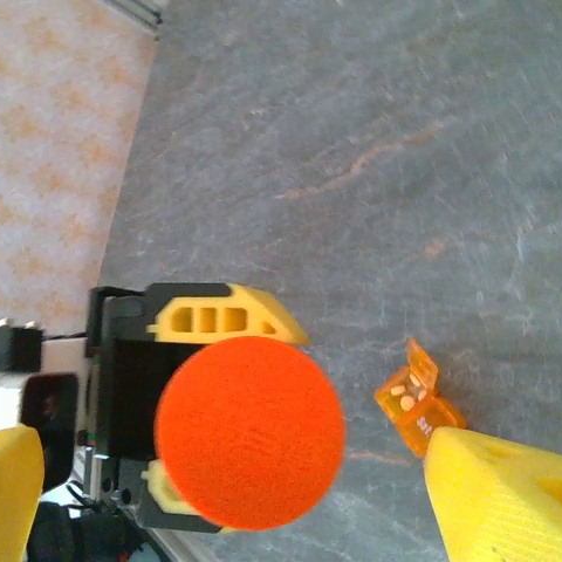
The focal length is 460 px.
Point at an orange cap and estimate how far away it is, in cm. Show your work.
Location: (249, 424)
Opposite edges: (207, 345), (294, 519)
Size in pixels = √((294 − 207)² + (519 − 345)²) = 195 px
True size ≈ 5.0 cm
Depth = focal length × true size ÷ size in pixels = 460 × 5.0 ÷ 195 = 11.8 cm
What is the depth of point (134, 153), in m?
0.75
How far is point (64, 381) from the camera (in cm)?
17.3
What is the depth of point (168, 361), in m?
0.23
